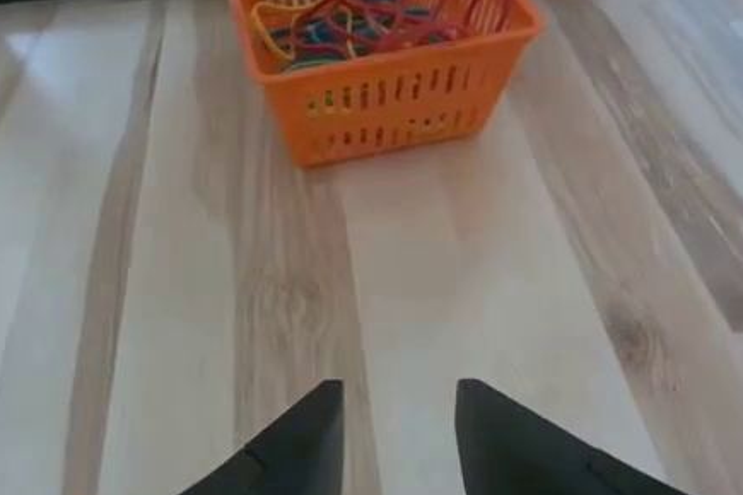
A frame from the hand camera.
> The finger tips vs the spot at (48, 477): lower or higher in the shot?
Higher
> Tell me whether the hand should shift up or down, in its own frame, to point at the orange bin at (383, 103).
Up
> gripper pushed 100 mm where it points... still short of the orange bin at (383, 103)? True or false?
True
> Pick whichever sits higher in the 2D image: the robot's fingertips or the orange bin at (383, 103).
The orange bin at (383, 103)
